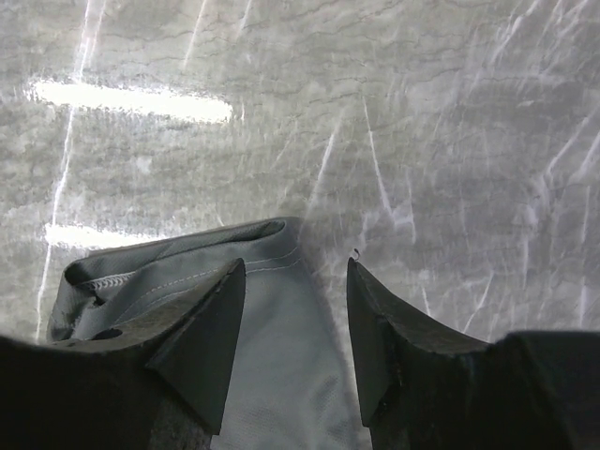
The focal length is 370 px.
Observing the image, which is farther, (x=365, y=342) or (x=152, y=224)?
(x=152, y=224)

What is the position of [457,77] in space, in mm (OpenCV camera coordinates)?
(61, -59, 148)

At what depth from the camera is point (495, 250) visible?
0.170 m

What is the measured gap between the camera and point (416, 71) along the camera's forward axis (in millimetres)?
148

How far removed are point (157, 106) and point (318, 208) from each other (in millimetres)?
83

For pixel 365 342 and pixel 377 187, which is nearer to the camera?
pixel 365 342

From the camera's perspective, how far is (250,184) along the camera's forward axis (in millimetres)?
167

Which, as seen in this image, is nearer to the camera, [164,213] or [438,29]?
[438,29]

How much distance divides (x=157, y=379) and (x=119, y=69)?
0.457ft

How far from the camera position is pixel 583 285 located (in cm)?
17.3

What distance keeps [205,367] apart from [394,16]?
141mm

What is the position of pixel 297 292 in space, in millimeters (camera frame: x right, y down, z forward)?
(-5, 34, 182)

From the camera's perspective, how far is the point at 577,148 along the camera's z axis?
0.154 metres

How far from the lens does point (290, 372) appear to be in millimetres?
197

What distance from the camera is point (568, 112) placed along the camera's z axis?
0.150 m

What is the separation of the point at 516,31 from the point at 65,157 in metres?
0.199

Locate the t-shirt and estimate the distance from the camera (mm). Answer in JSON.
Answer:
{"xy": [281, 375], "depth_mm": 197}

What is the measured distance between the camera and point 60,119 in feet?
0.533
